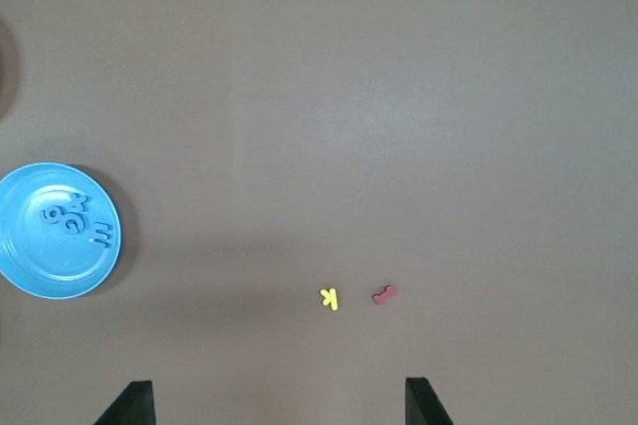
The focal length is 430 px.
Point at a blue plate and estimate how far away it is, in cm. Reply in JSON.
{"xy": [52, 230], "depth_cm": 62.1}
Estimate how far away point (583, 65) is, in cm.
59.7
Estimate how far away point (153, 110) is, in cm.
60.7
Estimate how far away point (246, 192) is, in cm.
62.4
